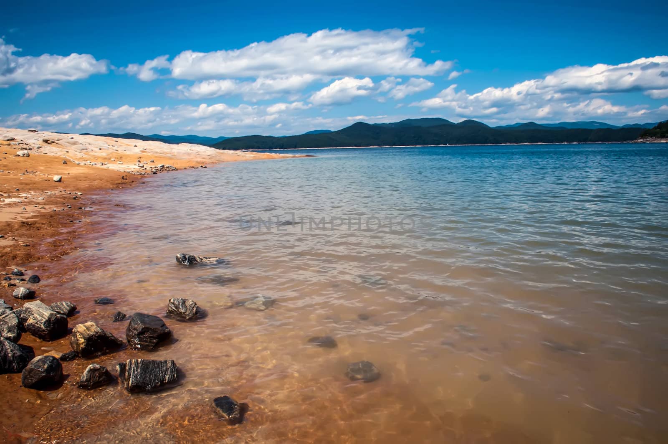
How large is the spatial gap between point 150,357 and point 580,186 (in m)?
25.2

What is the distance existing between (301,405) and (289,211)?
12.1 meters

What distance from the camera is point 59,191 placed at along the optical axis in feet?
64.3

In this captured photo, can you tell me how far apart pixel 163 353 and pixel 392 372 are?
3316 millimetres

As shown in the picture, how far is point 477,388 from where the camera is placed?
4316 mm

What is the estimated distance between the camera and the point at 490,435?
3.64 metres

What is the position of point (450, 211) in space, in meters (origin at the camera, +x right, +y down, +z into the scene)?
(5.03, -0.47, 14.82)

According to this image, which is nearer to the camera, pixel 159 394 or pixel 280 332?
pixel 159 394

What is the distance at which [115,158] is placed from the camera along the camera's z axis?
130 ft

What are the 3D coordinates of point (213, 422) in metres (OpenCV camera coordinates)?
(-1.32, 2.19, 3.73)

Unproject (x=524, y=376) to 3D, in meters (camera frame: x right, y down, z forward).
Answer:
(2.48, 2.02, 4.46)

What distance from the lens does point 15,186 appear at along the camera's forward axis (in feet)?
59.5

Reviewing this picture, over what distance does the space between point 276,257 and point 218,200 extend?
1140cm

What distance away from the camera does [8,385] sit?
13.2 ft

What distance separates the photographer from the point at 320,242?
35.0 feet

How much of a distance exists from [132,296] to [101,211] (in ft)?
35.9

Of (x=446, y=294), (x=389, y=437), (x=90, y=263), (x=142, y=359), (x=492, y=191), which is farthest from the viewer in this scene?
(x=492, y=191)

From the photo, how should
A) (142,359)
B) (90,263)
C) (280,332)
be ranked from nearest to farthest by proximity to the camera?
(142,359)
(280,332)
(90,263)

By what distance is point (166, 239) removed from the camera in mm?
11211

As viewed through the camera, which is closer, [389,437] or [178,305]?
[389,437]

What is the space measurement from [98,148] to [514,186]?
4615 centimetres

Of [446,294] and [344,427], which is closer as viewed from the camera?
[344,427]

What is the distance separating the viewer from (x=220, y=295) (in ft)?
23.1
